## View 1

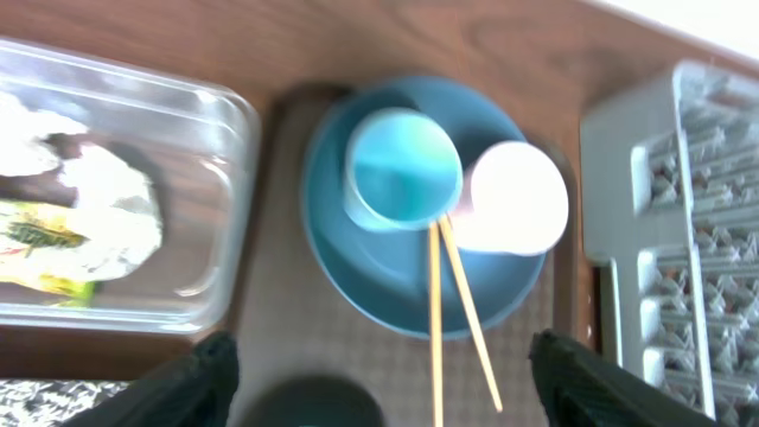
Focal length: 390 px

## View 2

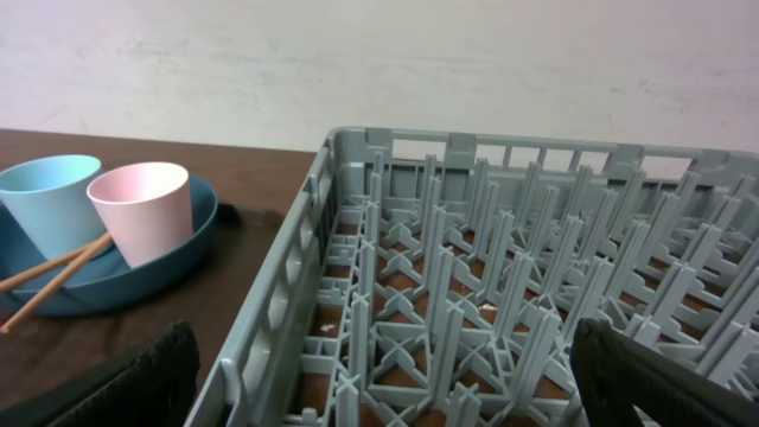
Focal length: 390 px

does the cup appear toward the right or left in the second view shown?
left
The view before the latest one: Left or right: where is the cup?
right
